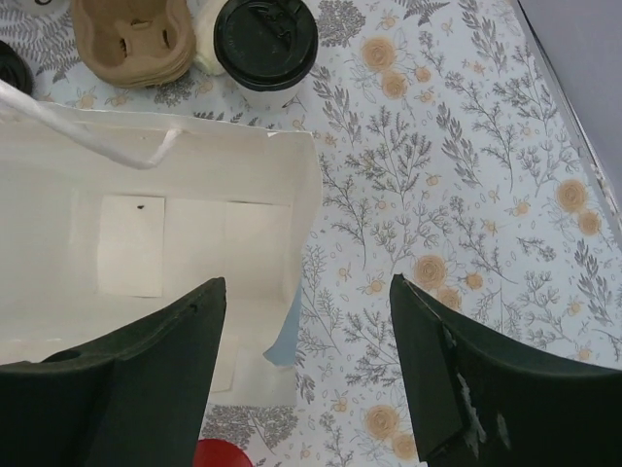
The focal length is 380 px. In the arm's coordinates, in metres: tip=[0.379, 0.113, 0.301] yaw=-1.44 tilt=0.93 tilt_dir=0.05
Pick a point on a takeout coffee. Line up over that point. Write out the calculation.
Takeout coffee: at (264, 38)
Going straight down, the gripper lands at: (285, 267)
Offset right in the picture ≈ -0.022 m
Offset up in the picture ≈ 0.195 m
Picture right, in the arm's axes = (cos(yaw), sin(yaw)) = (cos(-1.44), sin(-1.44)) = (0.130, -0.991)
Picture up, in the arm's axes = (-sin(yaw), cos(yaw)) = (0.991, 0.130)
Move = offset right × picture right + offset up × picture up = -0.022 × (0.130, -0.991) + 0.195 × (0.991, 0.130) = (0.190, 0.047) m
Goal = tip + move = (0.379, 0.113) + (0.190, 0.047) = (0.569, 0.160) m
Distance to move = √(0.190² + 0.047²) = 0.196 m
Lined up already (within 0.02 m)? 0.196 ≥ 0.02, so no
